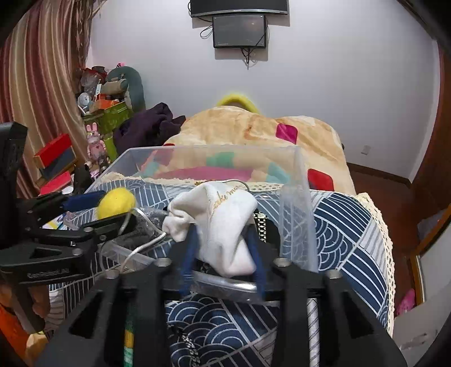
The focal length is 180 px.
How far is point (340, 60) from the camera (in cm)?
81.9
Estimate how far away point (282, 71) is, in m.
1.054
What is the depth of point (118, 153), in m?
0.630
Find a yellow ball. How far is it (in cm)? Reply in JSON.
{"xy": [118, 200], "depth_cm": 14.4}
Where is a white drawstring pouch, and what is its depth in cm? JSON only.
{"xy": [220, 209], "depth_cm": 11.2}
